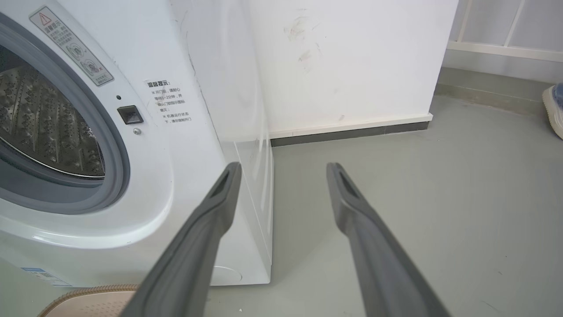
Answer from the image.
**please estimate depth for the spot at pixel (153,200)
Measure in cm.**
Estimated at 35 cm.

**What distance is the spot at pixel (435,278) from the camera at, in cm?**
The spot at pixel (435,278) sits about 50 cm away.

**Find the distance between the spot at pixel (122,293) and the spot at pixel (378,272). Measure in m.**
Best guess: 0.56 m.

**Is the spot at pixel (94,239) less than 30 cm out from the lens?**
nope

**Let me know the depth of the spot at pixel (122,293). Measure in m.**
It's 0.43 m away.

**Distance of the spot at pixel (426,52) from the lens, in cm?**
Its depth is about 75 cm.

